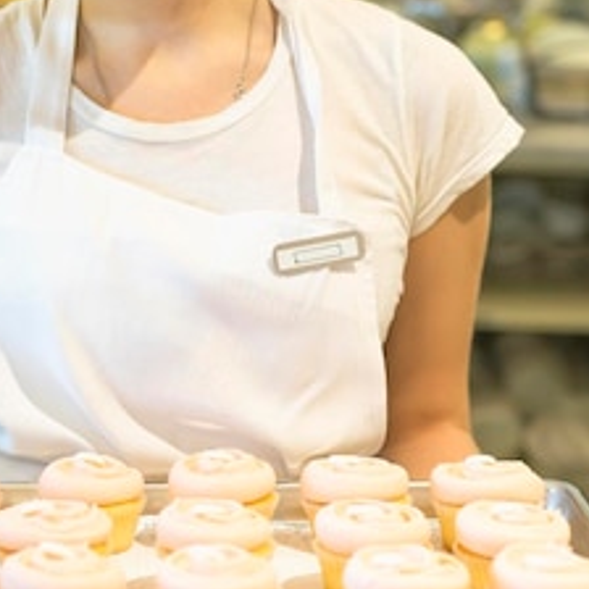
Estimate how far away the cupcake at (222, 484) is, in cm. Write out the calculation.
Endpoints: (171, 467), (277, 488)
Real span: about 7.6 cm
Apparent span = sqrt((277 - 171)^2 + (488 - 467)^2) = 108 px
Focal length: about 2270 px
Depth = focal length * real span / apparent span = 2270 * 7.6 / 108 = 159.7 cm
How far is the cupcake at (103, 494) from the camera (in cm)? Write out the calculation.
Endpoints: (42, 470), (132, 542)
Real span: about 8.0 cm
Apparent span = sqrt((132 - 42)^2 + (542 - 470)^2) = 115 px
Depth = focal length * real span / apparent span = 2270 * 8.0 / 115 = 157.9 cm
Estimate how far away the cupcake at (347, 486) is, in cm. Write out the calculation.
Endpoints: (298, 492), (406, 472)
Real span: about 7.7 cm
Apparent span = sqrt((406 - 298)^2 + (492 - 472)^2) = 110 px
Depth = focal length * real span / apparent span = 2270 * 7.7 / 110 = 158.9 cm
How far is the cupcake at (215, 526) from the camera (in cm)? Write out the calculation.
Endpoints: (155, 526), (272, 526)
Real span: about 7.8 cm
Apparent span = 272 - 155 = 117 px
Depth = focal length * real span / apparent span = 2270 * 7.8 / 117 = 151.3 cm
